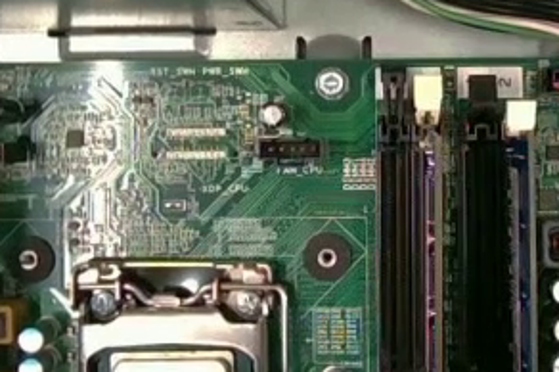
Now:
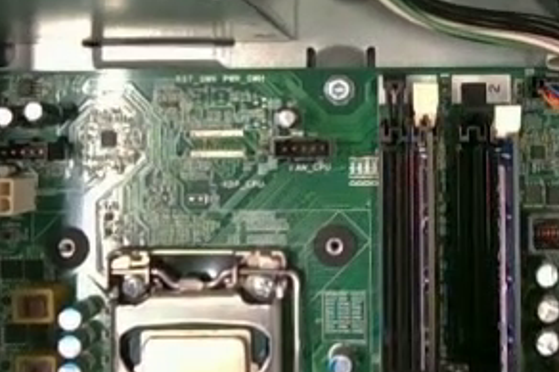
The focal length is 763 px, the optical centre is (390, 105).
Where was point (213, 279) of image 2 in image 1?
[192, 294]
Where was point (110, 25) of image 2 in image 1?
[78, 12]
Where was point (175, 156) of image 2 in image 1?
[149, 157]
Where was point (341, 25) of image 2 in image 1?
[335, 13]
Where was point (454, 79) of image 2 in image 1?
[460, 71]
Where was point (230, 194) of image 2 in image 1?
[211, 200]
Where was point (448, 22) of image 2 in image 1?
[454, 7]
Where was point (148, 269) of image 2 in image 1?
[119, 283]
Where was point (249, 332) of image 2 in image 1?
[232, 354]
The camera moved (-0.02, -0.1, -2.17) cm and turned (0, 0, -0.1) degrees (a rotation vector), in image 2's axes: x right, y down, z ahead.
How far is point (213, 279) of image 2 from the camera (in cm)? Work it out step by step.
In image 1: (192, 294)
Lens distortion: small
With the camera's turn undone = (192, 294) rotated by (0, 0, 0.1) degrees = (192, 294)
Disparity in x = 192 − 213 = -21 px
Pixels from centre = 192 − 390 = -198 px
Depth = (focal length × move right − pixels from centre × move ahead) / disparity = (763 × (-0.02) − (-198) × (-2.17)) / (-21) = (-15.26 − 429.66) / (-21) = -444.92 / (-21) = 21.2 cm
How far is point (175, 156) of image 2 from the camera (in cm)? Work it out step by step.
In image 1: (149, 157)
Lens distortion: small
With the camera's turn undone = (149, 157) rotated by (0, 0, 0.1) degrees = (149, 157)
Disparity in x = 149 − 175 = -26 px
Pixels from centre = 149 − 390 = -241 px
Depth = (focal length × move right − pixels from centre × move ahead) / disparity = (763 × (-0.02) − (-241) × (-2.17)) / (-26) = (-15.26 − 522.97) / (-26) = -538.23 / (-26) = 20.7 cm
